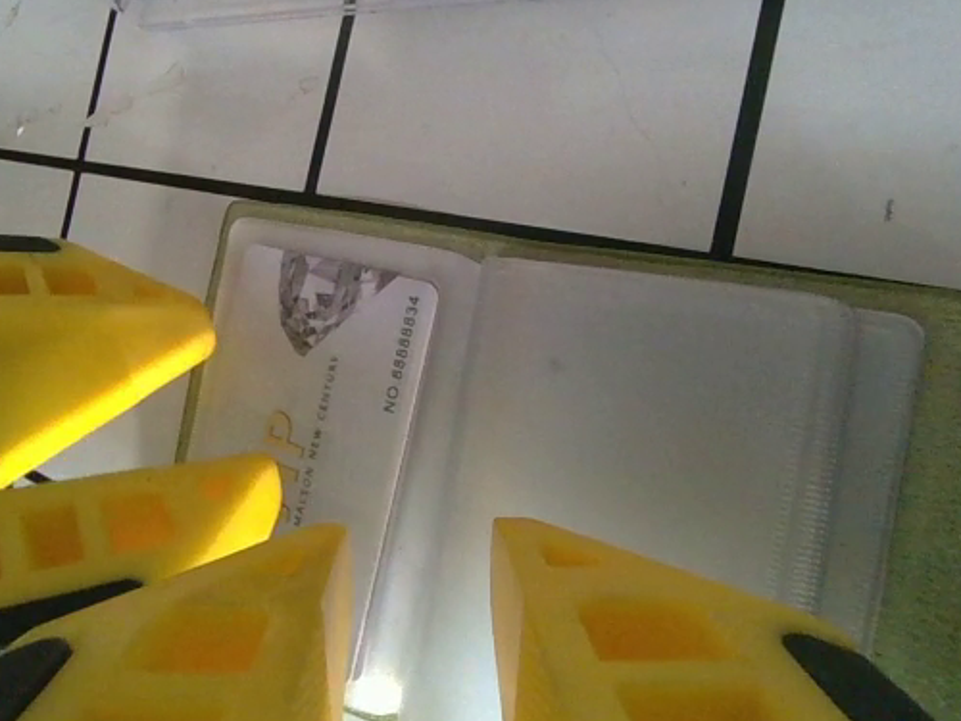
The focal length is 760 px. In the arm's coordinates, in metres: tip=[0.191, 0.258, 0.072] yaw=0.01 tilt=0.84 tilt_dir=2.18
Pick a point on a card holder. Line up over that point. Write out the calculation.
Card holder: pixel (940, 447)
Going straight down, the gripper lands at: (578, 517)
Error right in the picture ~ 0.056 m
Error up in the picture ~ 0.011 m
Picture right, in the arm's axes = (cos(yaw), sin(yaw)) = (cos(0.01), sin(0.01)) = (1.000, 0.010)
Picture up, in the arm's axes = (-sin(yaw), cos(yaw)) = (-0.010, 1.000)
Move = error right * picture right + error up * picture up = 0.056 * (1.000, 0.010) + 0.011 * (-0.010, 1.000) = (0.056, 0.012) m
Target = tip + move = (0.191, 0.258) + (0.056, 0.012) = (0.247, 0.270) m
Distance to move = sqrt(0.056**2 + 0.012**2) = 0.057 m
Lined up already (within 0.02 m)? 0.057 >= 0.02, so no
